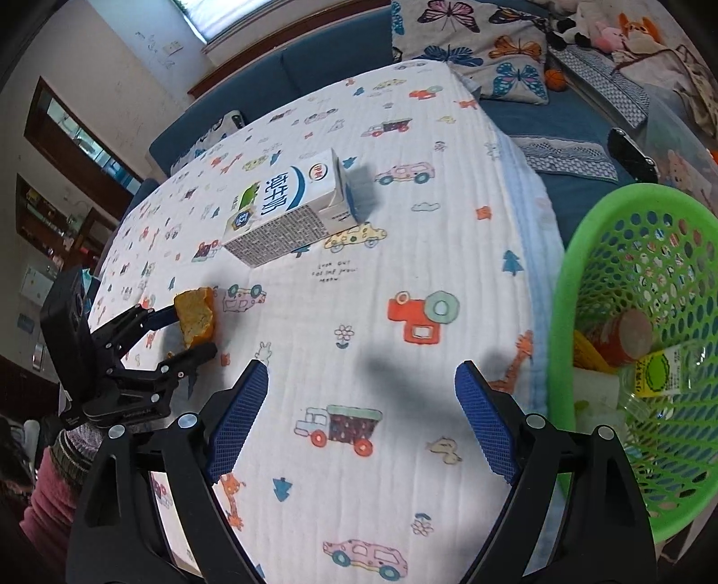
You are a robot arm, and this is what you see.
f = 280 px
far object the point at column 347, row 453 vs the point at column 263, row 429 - the point at column 263, row 429
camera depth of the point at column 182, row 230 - 35.0 cm
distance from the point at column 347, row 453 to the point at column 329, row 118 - 37.8 cm
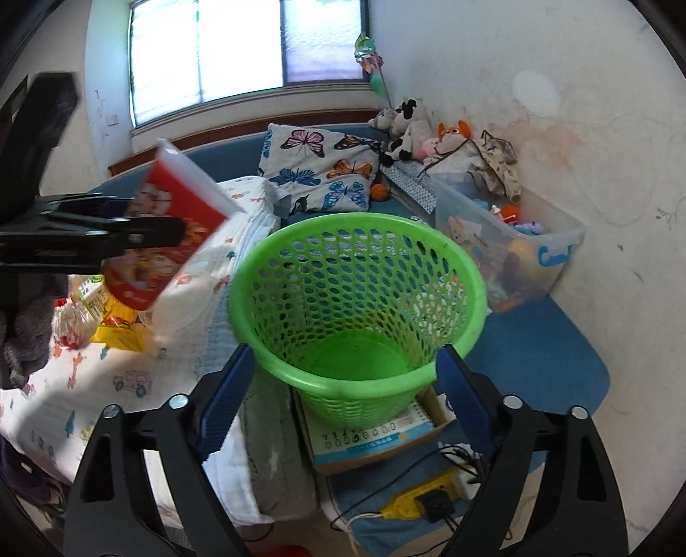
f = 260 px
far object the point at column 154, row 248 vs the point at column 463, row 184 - the point at column 463, row 184
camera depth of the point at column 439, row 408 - 34.7 cm
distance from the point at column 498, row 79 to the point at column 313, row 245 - 91.3 cm
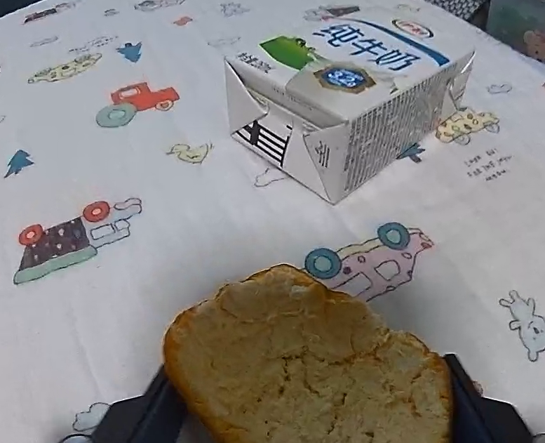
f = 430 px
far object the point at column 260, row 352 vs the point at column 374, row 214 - the point at column 374, row 214
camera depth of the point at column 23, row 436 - 10.6 cm
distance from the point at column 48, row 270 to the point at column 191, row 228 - 5.8 cm
